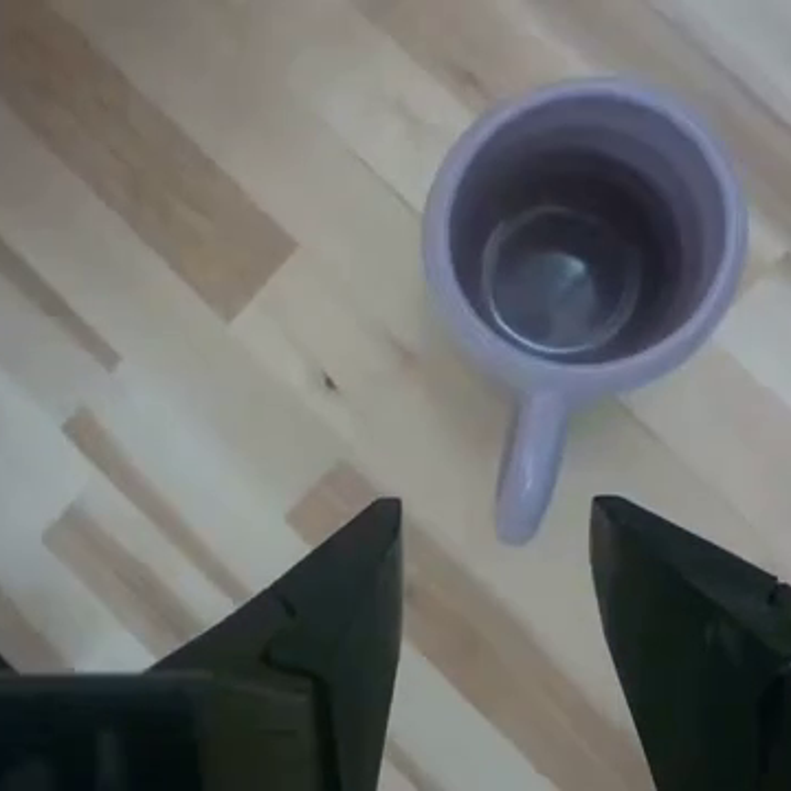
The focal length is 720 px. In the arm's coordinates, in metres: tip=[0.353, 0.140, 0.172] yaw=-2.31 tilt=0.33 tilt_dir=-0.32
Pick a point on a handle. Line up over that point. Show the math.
Handle: pixel (526, 464)
Going straight down, the gripper lands at: (512, 448)
Error right in the picture ≈ 0.003 m
Error up in the picture ≈ -0.005 m
Picture right, in the arm's axes = (cos(yaw), sin(yaw)) = (cos(-2.31), sin(-2.31)) = (-0.674, -0.739)
Picture up, in the arm's axes = (-sin(yaw), cos(yaw)) = (0.739, -0.674)
Move = error right · picture right + error up · picture up = 0.003 · (-0.674, -0.739) + (-0.005) · (0.739, -0.674) = (-0.006, 0.001) m
New position = tip + move = (0.353, 0.140) + (-0.006, 0.001) = (0.347, 0.141) m
Distance to move = √((-0.006)² + 0.001²) = 0.006 m
Lined up to begin with (within 0.02 m)? 0.006 < 0.02, so yes
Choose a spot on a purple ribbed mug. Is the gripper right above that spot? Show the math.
Purple ribbed mug: pixel (587, 238)
Going straight down, the gripper lands at: (512, 448)
Error right in the picture ≈ 0.026 m
Error up in the picture ≈ 0.072 m
Picture right, in the arm's axes = (cos(yaw), sin(yaw)) = (cos(-2.31), sin(-2.31)) = (-0.674, -0.739)
Picture up, in the arm's axes = (-sin(yaw), cos(yaw)) = (0.739, -0.674)
Move = error right · picture right + error up · picture up = 0.026 · (-0.674, -0.739) + 0.072 · (0.739, -0.674) = (0.036, -0.068) m
New position = tip + move = (0.353, 0.140) + (0.036, -0.068) = (0.389, 0.072) m
Distance to move = √(0.036² + (-0.068)²) = 0.077 m
Lined up (within 0.02 m)? 0.077 ≥ 0.02, so no
